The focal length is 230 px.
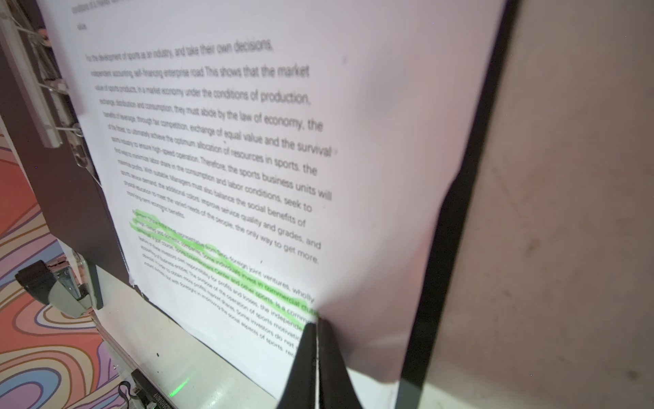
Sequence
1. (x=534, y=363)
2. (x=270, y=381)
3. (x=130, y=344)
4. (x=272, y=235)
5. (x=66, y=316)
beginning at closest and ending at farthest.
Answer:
1. (x=534, y=363)
2. (x=272, y=235)
3. (x=270, y=381)
4. (x=130, y=344)
5. (x=66, y=316)

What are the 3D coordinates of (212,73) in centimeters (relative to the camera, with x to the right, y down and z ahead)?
(-3.3, -4.0, 7.5)

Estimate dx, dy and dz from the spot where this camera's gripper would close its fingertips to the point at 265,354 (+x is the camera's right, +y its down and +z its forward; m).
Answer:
(-0.026, 0.028, 0.033)

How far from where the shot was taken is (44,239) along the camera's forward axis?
0.443 metres

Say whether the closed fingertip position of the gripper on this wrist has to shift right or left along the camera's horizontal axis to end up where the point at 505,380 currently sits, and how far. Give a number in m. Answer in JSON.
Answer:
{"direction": "right", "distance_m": 0.055}

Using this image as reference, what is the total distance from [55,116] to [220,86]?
13.2 centimetres

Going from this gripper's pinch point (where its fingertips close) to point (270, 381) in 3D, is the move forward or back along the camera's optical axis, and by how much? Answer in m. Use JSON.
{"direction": "forward", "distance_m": 0.043}

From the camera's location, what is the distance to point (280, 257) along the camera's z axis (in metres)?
0.093

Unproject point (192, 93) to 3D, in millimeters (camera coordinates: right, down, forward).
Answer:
(-44, -38, 84)

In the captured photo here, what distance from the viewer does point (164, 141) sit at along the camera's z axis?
104 mm

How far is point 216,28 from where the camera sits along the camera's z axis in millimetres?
69

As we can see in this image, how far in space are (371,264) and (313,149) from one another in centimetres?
3.9

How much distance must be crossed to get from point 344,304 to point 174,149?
0.311 feet

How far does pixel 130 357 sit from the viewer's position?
41.3cm

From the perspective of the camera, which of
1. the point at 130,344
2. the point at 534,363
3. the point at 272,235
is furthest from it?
the point at 130,344

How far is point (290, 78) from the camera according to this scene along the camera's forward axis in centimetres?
6.2

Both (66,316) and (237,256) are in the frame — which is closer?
(237,256)

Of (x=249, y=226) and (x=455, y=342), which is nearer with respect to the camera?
(x=455, y=342)

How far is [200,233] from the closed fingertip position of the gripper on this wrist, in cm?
7.1

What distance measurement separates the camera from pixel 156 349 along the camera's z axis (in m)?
0.282

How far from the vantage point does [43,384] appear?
469 millimetres

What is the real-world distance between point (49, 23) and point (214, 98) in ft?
0.430

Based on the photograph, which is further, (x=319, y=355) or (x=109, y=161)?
(x=109, y=161)

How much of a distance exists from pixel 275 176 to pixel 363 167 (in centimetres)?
3.1

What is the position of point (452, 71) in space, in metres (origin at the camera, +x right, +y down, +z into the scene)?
(0.028, -0.025, 0.047)

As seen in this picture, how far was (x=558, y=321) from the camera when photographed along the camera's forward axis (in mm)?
53

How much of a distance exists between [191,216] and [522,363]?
5.26 inches
